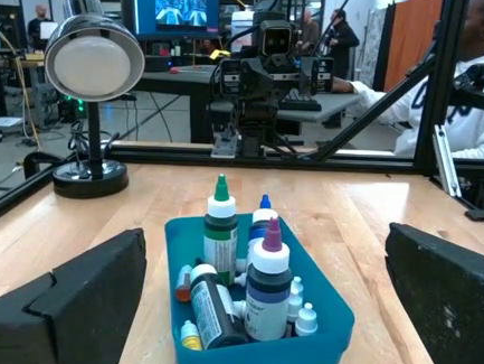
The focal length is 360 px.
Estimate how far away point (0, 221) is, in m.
0.515
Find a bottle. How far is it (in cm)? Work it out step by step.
Pixel: (220, 218)
Endpoints: (205, 229), (236, 229)
Apparent size = 236 - 205 = 31 px
Actual size ≈ 2.9 cm
Distance = focal length * actual size / apparent size = 360 * 2.9 / 31 = 33.7 cm
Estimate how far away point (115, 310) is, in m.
0.083
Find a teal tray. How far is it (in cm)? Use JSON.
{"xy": [312, 352], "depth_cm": 25.5}
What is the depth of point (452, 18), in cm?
64.9
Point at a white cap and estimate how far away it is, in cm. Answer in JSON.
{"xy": [305, 328], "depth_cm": 27.6}
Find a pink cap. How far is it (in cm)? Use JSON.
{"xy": [273, 240], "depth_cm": 25.9}
